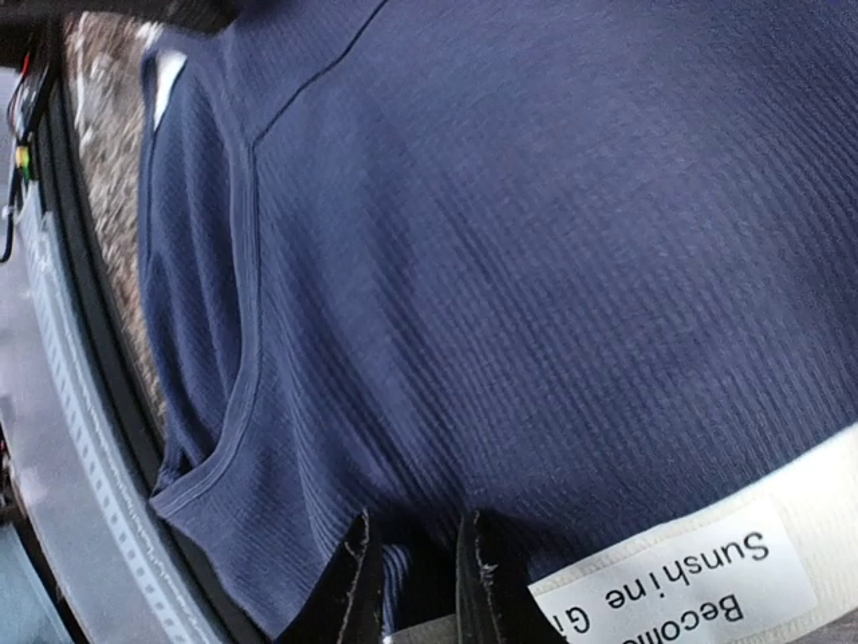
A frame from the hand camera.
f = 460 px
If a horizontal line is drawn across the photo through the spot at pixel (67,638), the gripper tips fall above it.
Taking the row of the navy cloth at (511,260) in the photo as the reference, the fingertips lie below it.
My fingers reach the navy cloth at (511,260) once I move 1.7 cm right, 6.2 cm up and 1.7 cm forward.
